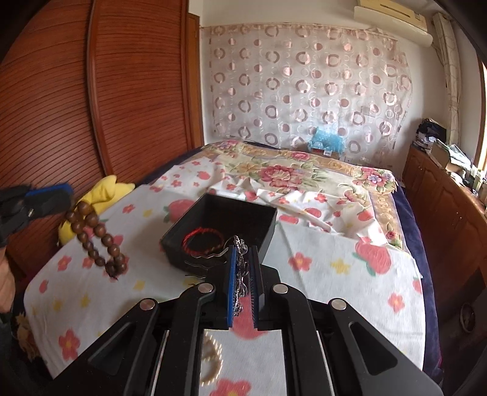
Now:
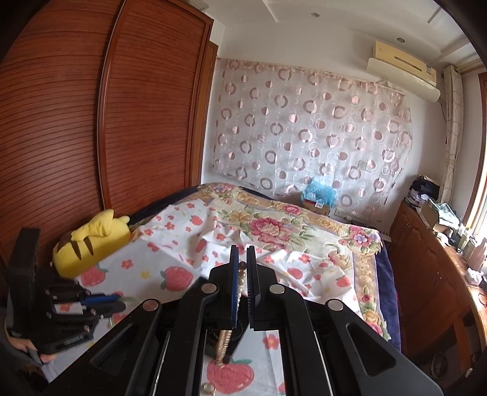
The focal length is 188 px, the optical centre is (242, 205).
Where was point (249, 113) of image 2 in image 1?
[242, 73]
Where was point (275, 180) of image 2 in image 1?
[279, 134]
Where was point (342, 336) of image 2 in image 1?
on the gripper
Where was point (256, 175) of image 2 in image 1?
[259, 132]
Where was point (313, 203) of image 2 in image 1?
[321, 151]
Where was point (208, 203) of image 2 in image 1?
[214, 159]
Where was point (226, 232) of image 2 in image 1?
[236, 182]
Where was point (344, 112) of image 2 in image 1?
[338, 59]
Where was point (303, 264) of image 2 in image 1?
[320, 203]
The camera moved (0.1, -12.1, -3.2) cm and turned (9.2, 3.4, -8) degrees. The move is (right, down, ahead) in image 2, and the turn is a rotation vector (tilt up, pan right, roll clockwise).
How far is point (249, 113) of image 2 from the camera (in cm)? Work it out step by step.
In image 1: (242, 73)
Lens distortion: too large to triangulate
Estimated depth ~ 194.8 cm
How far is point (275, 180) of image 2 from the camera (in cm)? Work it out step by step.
In image 1: (279, 134)
Lens distortion: too large to triangulate
Estimated depth ~ 212.6 cm
